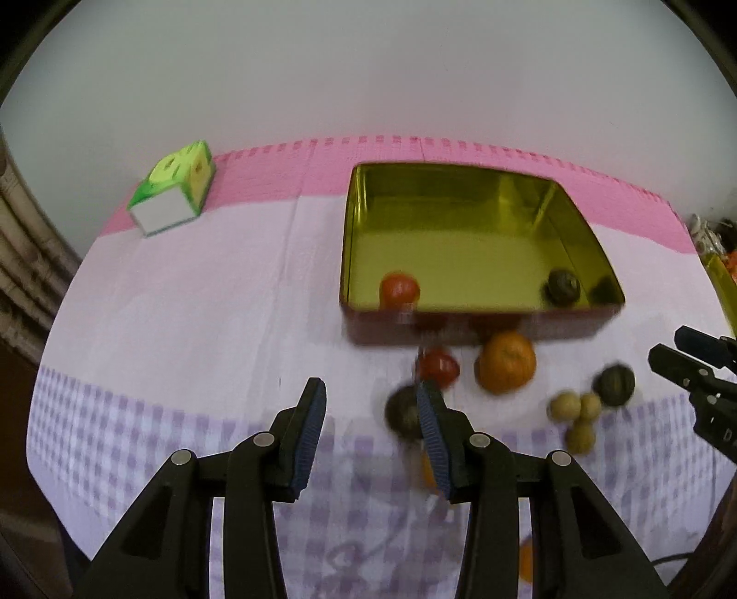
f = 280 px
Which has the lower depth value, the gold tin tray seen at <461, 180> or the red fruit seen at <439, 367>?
red fruit
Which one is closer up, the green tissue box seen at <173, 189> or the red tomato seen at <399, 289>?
red tomato
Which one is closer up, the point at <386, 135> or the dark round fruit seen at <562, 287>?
dark round fruit seen at <562, 287>
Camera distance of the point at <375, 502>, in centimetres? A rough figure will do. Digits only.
15
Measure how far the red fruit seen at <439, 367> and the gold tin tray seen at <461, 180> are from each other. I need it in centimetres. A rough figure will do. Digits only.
21
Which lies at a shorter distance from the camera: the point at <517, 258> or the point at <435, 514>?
point at <435, 514>
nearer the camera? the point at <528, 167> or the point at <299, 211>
point at <299, 211>
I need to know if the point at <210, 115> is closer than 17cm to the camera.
No
